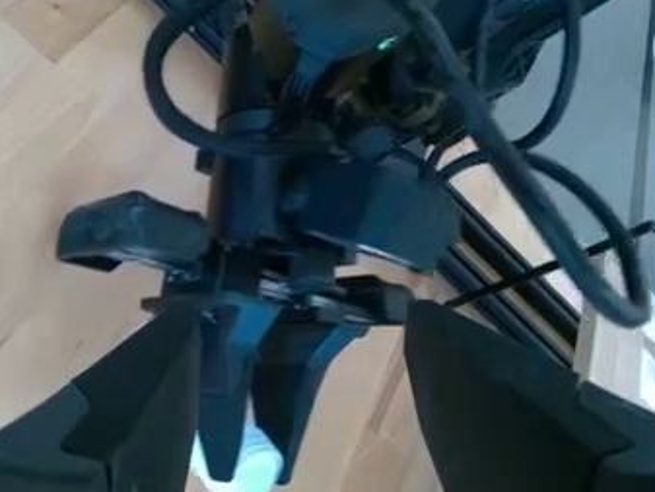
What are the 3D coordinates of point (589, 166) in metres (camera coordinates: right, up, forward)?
(1.086, 0.338, 2.765)

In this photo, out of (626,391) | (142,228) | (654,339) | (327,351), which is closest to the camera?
(142,228)

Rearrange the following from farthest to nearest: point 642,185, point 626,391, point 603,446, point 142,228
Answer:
point 642,185 > point 626,391 > point 142,228 > point 603,446

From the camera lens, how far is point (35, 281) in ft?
1.135

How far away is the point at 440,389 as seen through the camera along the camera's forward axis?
0.100m

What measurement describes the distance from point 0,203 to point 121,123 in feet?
0.344

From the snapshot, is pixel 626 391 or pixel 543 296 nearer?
pixel 626 391

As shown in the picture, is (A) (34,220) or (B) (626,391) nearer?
(A) (34,220)

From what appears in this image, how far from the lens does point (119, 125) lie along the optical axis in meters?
0.415

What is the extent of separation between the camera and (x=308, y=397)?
0.284 m

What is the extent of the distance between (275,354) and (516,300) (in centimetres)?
38.4

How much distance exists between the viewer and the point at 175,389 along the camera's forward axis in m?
0.083

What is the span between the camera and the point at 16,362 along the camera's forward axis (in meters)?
0.325

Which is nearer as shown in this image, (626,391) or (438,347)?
(438,347)

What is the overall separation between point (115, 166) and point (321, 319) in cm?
20.2

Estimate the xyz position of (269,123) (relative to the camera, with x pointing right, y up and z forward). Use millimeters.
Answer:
(-26, 53, 267)

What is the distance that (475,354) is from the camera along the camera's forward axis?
0.088 metres

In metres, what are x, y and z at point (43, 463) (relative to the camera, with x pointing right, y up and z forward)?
(-0.026, -0.020, 0.054)

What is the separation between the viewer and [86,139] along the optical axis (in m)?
0.397

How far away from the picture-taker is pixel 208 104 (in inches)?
18.61

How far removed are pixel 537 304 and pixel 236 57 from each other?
1.445ft

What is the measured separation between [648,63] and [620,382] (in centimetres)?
371.2

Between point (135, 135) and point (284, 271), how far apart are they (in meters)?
0.215
